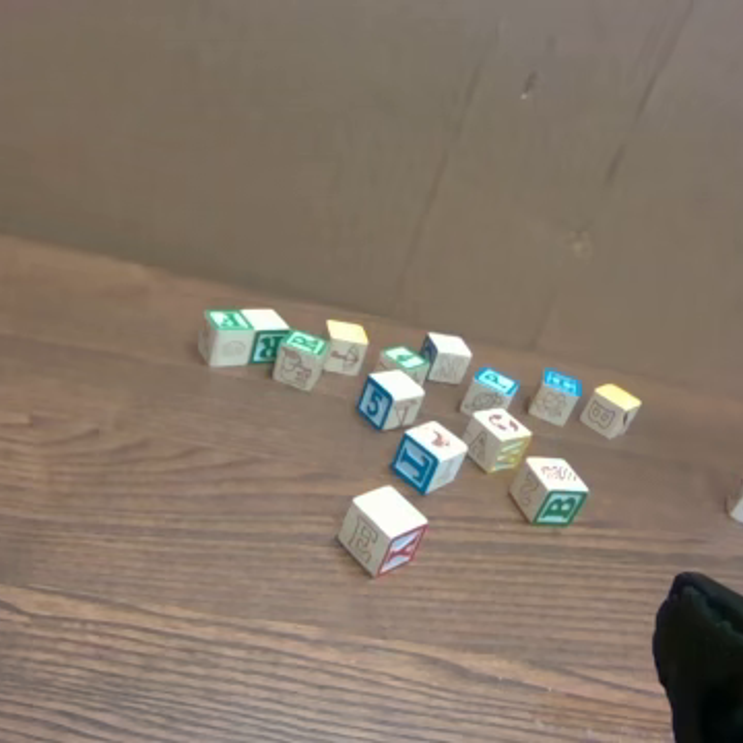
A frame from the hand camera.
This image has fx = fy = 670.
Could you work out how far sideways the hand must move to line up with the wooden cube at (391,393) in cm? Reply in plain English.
The left-right offset of the wooden cube at (391,393) with respect to the end effector is 6 cm to the right.

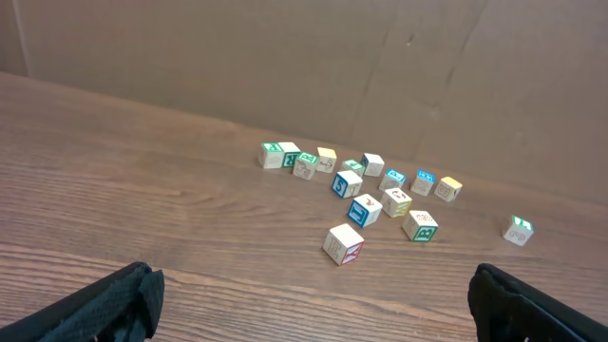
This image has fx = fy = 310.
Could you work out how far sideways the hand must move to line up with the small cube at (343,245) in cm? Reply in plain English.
The left-right offset of the small cube at (343,245) with respect to the end effector is 4 cm to the right.

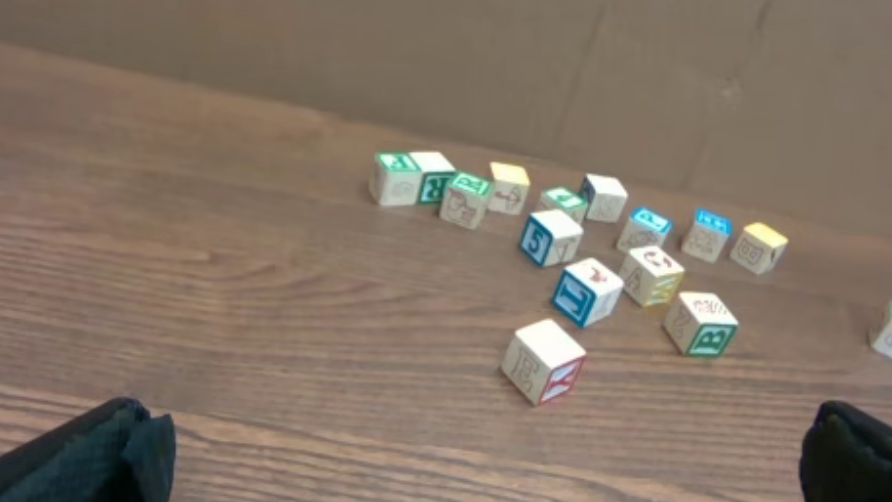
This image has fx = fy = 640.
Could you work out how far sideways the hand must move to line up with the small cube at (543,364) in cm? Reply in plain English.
The left-right offset of the small cube at (543,364) with respect to the end effector is 4 cm to the right.

